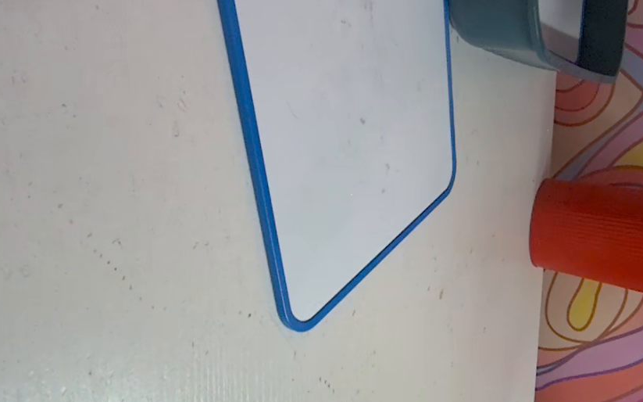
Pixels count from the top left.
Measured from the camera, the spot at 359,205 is 32.3 cm away.
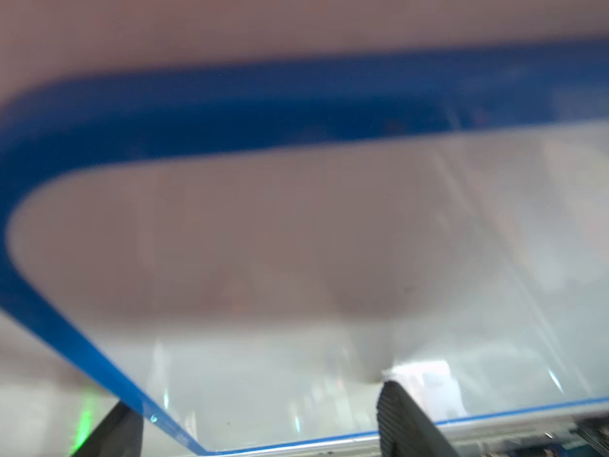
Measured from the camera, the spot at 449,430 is 23.1 cm away.
